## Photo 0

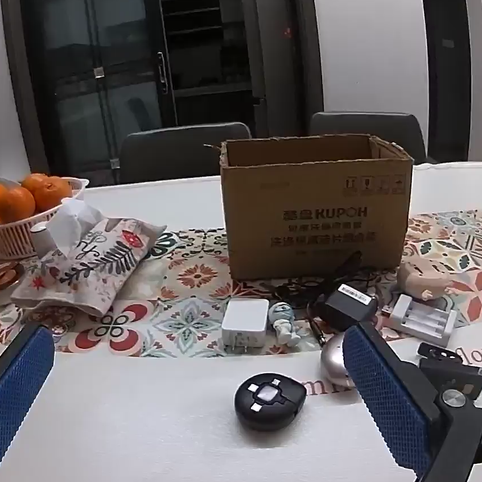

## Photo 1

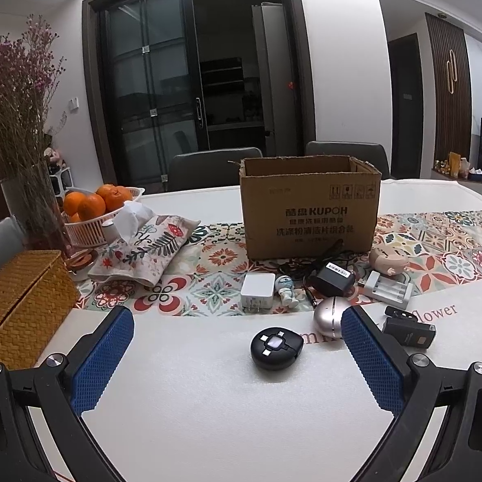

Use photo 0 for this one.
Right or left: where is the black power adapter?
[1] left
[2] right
2
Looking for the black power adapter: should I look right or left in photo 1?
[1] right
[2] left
1
